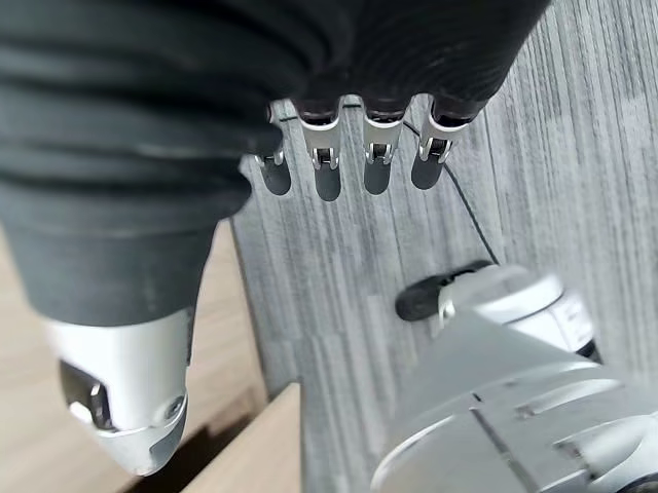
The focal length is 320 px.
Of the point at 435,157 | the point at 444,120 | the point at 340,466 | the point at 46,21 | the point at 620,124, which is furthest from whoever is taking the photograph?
the point at 340,466

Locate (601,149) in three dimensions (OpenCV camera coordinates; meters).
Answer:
(0.460, -0.178, 0.506)

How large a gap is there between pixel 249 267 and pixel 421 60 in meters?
0.63

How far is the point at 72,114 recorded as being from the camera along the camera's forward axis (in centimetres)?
3.7

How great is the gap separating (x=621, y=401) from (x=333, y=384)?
21.53 inches

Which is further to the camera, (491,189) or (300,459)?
(300,459)

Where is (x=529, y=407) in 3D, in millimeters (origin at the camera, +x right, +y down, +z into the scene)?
(116, 78, 171)

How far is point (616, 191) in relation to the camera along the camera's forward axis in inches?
19.94

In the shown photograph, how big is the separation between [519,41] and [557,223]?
1.934 ft

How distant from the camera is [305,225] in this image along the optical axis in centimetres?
63.6

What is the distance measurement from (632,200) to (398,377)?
48.4cm

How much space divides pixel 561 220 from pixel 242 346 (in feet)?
2.00

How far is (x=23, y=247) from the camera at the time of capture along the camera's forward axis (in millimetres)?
44

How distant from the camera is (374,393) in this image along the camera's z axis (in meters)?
0.64

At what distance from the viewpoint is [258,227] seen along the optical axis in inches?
26.01

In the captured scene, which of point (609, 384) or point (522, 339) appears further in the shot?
point (522, 339)

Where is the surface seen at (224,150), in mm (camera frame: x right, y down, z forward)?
(-14, -17, 50)

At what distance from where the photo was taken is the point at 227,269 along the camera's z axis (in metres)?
0.63

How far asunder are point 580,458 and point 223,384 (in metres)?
0.53

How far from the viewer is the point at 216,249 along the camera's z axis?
60.9 centimetres

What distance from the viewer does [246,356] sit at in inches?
25.34

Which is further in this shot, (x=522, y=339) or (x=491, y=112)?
(x=491, y=112)

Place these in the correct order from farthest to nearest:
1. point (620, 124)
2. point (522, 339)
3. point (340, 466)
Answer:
point (340, 466) > point (620, 124) > point (522, 339)
